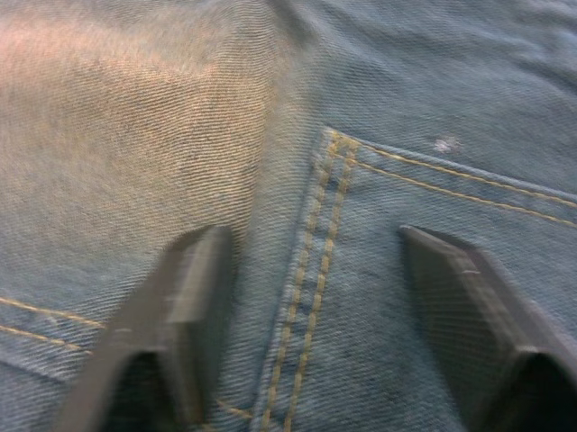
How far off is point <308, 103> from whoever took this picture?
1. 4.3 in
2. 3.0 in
1
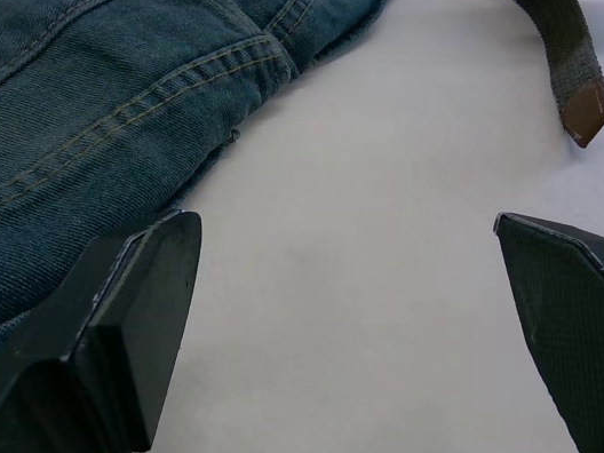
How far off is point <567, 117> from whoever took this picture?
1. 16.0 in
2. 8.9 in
2
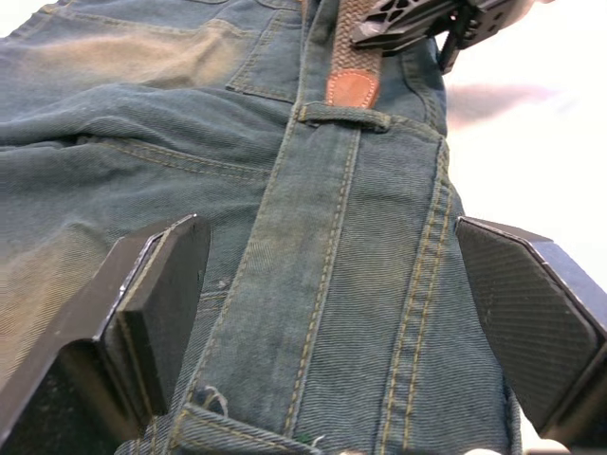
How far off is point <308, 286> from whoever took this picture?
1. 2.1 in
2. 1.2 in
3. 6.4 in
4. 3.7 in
3
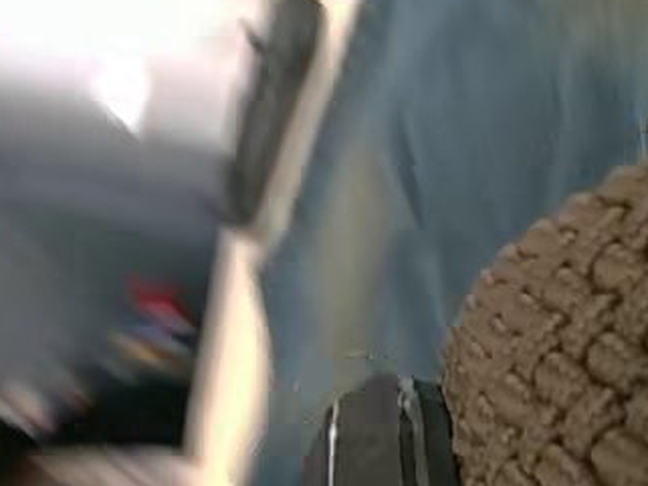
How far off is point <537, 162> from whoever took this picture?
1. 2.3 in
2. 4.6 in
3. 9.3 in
3
